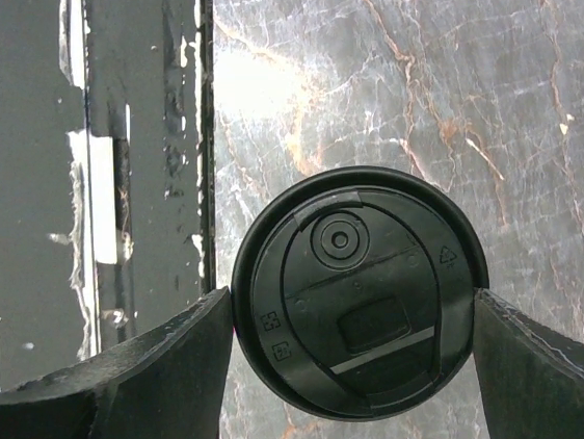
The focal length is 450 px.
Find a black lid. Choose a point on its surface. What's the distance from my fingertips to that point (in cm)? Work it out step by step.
Where the fingertips would meet: at (352, 298), depth ≈ 15.0 cm
Black lid: at (377, 334), depth ≈ 15.1 cm
Forward = object depth - fingertip depth = 15.1 - 15.0 = 0.1 cm
Right of the fingertips ≈ 0.8 cm
Down from the fingertips ≈ 1.2 cm
Distance = √(forward² + right² + down²) = √(0.1² + 0.8² + 1.2²) = 1.4 cm
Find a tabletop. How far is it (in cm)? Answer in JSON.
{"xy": [563, 153], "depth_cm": 27.6}
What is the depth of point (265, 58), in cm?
25.2
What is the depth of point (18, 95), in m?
0.24
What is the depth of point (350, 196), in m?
0.15
